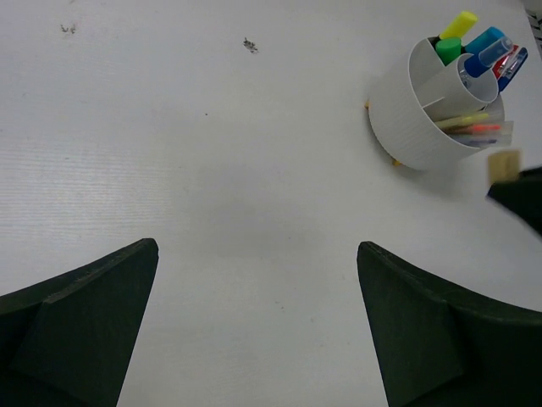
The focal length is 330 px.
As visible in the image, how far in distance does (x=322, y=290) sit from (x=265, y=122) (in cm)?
20.1

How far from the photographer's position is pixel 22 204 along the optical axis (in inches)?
11.08

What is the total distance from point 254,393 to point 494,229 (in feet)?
1.339

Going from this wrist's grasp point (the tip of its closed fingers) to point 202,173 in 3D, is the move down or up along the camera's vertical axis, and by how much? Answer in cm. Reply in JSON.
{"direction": "up", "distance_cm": 5.4}

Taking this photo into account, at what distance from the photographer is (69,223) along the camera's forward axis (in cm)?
29.0

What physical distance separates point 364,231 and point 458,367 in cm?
33.5

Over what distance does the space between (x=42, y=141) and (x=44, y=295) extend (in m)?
0.277

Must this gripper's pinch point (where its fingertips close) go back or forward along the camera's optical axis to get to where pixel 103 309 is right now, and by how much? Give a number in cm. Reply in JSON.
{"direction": "back", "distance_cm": 4.6}

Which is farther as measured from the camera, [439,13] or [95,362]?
[439,13]

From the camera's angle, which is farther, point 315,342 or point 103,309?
point 315,342

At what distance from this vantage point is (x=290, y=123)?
0.401 meters

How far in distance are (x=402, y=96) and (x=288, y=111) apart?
0.431 feet

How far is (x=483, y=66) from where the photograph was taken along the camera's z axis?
34.7 cm

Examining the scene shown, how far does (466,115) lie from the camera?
368 mm

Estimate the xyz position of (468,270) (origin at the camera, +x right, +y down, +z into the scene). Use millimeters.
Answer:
(268, 83, 437)

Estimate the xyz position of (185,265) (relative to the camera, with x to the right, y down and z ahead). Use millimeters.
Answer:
(-78, 54, 315)

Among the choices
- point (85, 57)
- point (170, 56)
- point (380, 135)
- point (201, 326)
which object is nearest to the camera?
point (201, 326)

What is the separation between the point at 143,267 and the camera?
0.135 m

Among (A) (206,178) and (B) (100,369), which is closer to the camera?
(B) (100,369)

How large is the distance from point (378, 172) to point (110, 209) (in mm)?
319

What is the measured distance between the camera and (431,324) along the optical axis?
0.082 m

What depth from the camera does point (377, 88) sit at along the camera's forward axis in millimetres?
420

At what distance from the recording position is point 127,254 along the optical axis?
122 mm

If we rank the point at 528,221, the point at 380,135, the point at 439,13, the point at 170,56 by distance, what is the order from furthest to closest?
the point at 439,13
the point at 380,135
the point at 170,56
the point at 528,221

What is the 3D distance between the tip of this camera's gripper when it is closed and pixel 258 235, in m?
0.200

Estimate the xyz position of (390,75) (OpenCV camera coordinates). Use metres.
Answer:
(0.149, -0.161, 0.396)

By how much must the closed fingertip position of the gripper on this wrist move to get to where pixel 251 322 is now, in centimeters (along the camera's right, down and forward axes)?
(-1.1, 9.4, 17.2)
